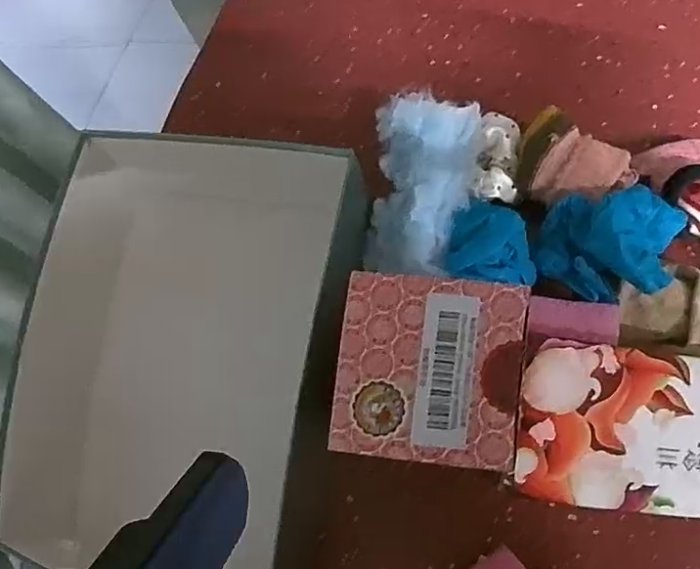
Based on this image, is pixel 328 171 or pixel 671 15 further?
pixel 671 15

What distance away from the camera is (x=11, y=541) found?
323 mm

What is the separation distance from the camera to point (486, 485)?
1.165ft

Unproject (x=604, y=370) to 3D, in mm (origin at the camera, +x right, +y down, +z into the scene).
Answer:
(134, 46, 297)

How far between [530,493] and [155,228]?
25.8 cm

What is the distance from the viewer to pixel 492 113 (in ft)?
1.25

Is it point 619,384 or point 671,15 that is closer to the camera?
point 619,384

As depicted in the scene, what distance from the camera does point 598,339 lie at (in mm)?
319

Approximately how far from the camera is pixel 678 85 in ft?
1.30

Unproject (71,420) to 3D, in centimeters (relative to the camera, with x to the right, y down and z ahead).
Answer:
(-17.3, 7.9, 33.3)

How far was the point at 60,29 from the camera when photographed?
135.5cm

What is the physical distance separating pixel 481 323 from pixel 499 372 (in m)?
0.02

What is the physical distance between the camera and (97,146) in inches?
14.87

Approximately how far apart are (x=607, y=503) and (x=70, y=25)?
1585 mm

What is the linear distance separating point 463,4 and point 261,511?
404 millimetres

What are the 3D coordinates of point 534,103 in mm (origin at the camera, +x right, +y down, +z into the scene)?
(132, -135, 416)

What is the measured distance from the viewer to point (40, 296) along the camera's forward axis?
1.172 feet

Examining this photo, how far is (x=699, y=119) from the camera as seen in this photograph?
38.4 centimetres

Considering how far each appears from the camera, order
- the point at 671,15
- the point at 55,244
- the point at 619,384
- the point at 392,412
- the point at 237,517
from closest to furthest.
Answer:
the point at 237,517 → the point at 392,412 → the point at 619,384 → the point at 55,244 → the point at 671,15

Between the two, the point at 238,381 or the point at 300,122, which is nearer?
the point at 238,381

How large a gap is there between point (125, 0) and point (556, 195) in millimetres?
1357

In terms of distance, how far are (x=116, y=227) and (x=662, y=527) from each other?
39.0 centimetres

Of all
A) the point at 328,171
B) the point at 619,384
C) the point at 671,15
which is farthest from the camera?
the point at 671,15
